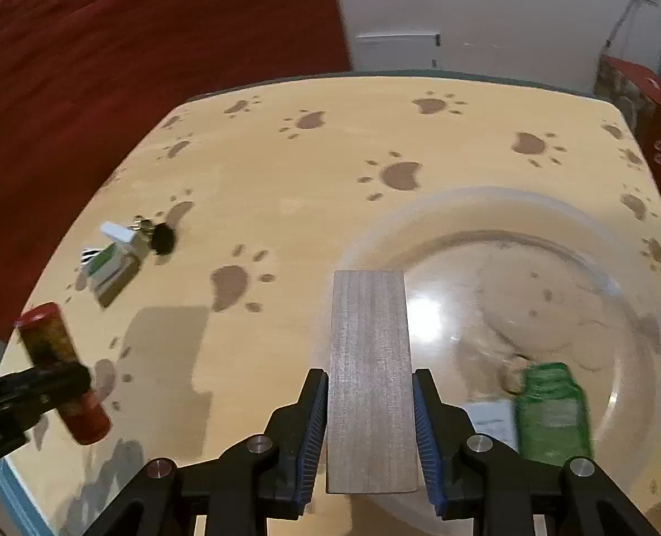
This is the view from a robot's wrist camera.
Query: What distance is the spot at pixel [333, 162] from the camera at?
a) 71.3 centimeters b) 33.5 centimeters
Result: b
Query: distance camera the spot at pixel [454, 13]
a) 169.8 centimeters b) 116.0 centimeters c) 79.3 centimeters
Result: b
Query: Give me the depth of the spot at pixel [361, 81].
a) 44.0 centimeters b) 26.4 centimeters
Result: a
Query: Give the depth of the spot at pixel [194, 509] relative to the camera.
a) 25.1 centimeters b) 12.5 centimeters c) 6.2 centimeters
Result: c
